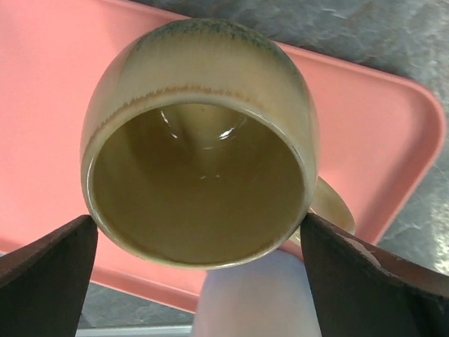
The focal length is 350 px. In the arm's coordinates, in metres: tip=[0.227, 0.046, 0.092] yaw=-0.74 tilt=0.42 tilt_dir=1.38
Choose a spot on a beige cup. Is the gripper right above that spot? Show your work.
Beige cup: pixel (204, 187)
Where the gripper would land: (207, 194)
Error right in the image: about -0.003 m
Error up in the image: about 0.000 m
Image right, in the arm's axes = (cos(yaw), sin(yaw)) = (cos(-0.74), sin(-0.74)) = (0.738, -0.674)
Image up, in the arm's axes = (-sin(yaw), cos(yaw)) = (0.674, 0.738)
Move = error right * image right + error up * image up = -0.003 * (0.738, -0.674) + 0.000 * (0.674, 0.738) = (-0.002, 0.002) m
New position = tip + move = (0.227, 0.046) + (-0.002, 0.002) = (0.225, 0.048) m
Distance to move = sqrt((-0.002)^2 + 0.002^2) = 0.003 m
Lined up (within 0.02 m)? 0.003 < 0.02, so yes
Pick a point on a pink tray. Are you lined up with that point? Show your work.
Pink tray: pixel (19, 40)
Where the gripper would land: (207, 194)
Error right in the image: about -0.126 m
Error up in the image: about 0.057 m
Image right, in the arm's axes = (cos(yaw), sin(yaw)) = (cos(-0.74), sin(-0.74)) = (0.738, -0.674)
Image up, in the arm's axes = (-sin(yaw), cos(yaw)) = (0.674, 0.738)
Move = error right * image right + error up * image up = -0.126 * (0.738, -0.674) + 0.057 * (0.674, 0.738) = (-0.055, 0.127) m
New position = tip + move = (0.227, 0.046) + (-0.055, 0.127) = (0.172, 0.173) m
Distance to move = sqrt((-0.055)^2 + 0.127^2) = 0.138 m
Lined up (within 0.02 m)? 0.138 >= 0.02, so no
